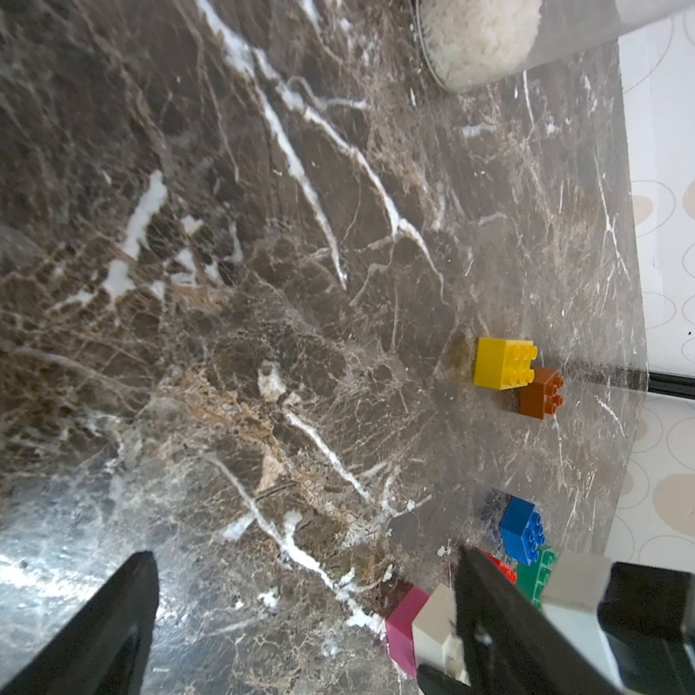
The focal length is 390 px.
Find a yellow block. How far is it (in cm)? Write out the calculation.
Position in the image: (503, 367)
Edge pixels: (504, 389), (508, 340)
Apparent size = √((508 - 504)² + (389 - 340)²) = 49 px
Physical size ≈ 3.2 cm
Depth = focal length · physical size / apparent size = 390 · 3.2 / 49 = 25.5 cm
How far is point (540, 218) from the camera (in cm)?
31.9
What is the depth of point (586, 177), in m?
0.380
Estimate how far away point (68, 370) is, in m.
0.112
